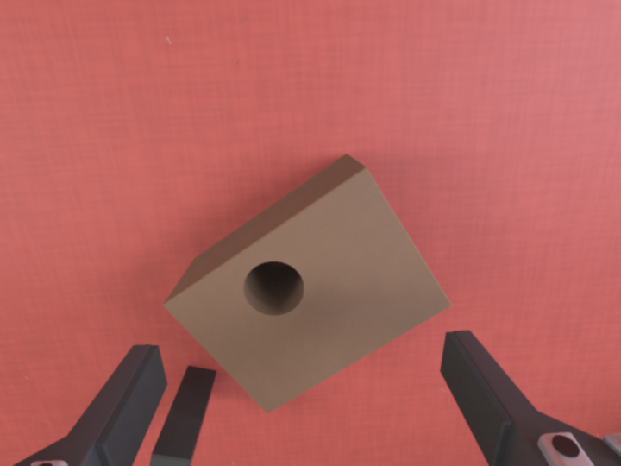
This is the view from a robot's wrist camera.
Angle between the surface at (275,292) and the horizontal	90 deg
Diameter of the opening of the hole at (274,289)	2.6 cm
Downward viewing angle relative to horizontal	71 deg
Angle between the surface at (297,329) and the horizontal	0 deg
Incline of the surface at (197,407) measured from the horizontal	90 deg
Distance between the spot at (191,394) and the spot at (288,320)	9.0 cm
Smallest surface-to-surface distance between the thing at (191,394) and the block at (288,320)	3.8 cm
